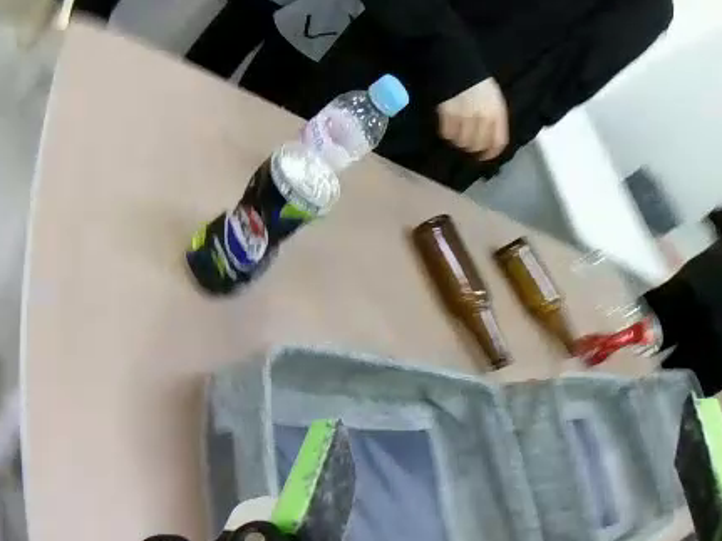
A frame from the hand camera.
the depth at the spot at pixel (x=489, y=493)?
540 mm
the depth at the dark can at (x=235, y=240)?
433 mm
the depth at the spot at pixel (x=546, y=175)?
1363 mm
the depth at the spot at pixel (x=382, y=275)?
655 mm
